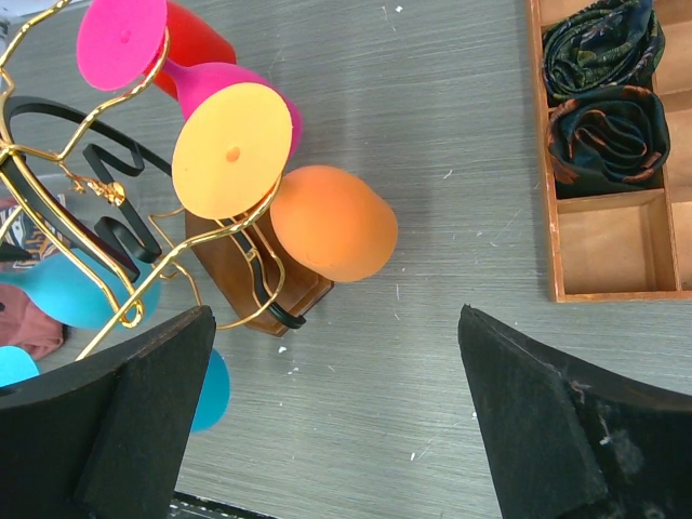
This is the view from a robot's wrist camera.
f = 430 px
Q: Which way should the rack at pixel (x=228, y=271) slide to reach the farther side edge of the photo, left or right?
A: right
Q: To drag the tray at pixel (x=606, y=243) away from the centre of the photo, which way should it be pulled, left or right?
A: right
